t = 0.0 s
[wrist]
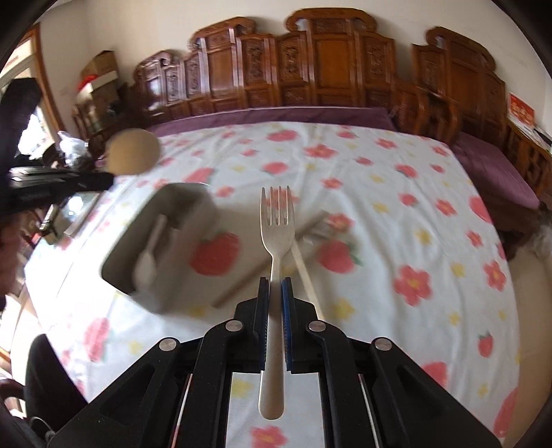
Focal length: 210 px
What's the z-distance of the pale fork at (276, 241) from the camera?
14.6 cm
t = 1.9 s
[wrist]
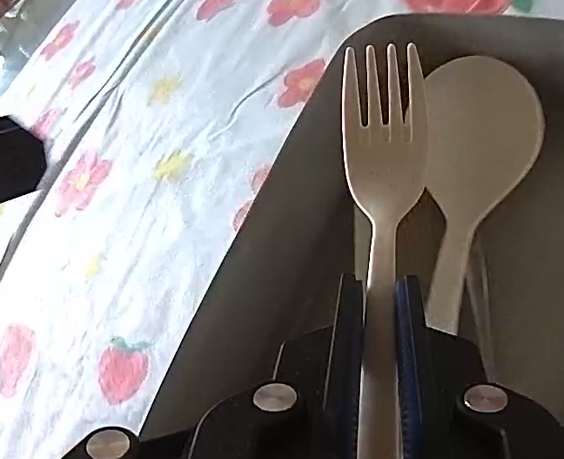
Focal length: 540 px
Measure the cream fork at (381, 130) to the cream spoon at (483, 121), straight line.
6.3 cm
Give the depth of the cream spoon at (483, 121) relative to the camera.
19.0 cm
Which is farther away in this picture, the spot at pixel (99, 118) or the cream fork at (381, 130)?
The spot at pixel (99, 118)
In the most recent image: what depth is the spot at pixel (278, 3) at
34.0 cm
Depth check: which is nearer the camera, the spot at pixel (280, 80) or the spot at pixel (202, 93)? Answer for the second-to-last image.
The spot at pixel (280, 80)
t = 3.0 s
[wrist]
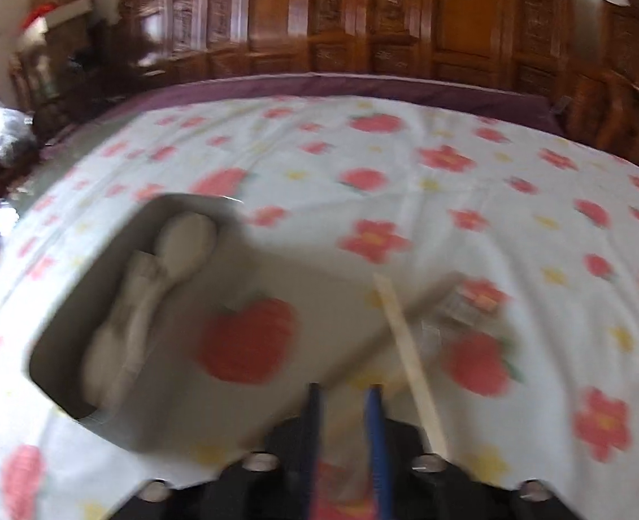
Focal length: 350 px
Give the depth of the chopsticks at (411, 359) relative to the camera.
22.1 cm
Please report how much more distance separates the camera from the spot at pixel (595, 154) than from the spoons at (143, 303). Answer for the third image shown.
16.0 cm
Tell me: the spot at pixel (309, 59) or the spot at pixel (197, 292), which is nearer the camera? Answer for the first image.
The spot at pixel (197, 292)
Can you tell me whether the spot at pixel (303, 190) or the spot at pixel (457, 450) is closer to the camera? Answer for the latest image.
The spot at pixel (457, 450)
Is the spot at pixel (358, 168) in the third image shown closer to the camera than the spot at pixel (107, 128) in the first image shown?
Yes
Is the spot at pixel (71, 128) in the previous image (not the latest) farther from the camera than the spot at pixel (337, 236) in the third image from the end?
Yes
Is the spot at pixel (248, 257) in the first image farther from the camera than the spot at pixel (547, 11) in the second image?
Yes
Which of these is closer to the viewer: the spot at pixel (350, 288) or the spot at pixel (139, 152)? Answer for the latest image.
The spot at pixel (350, 288)
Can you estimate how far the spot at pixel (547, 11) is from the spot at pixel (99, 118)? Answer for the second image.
30.8 cm
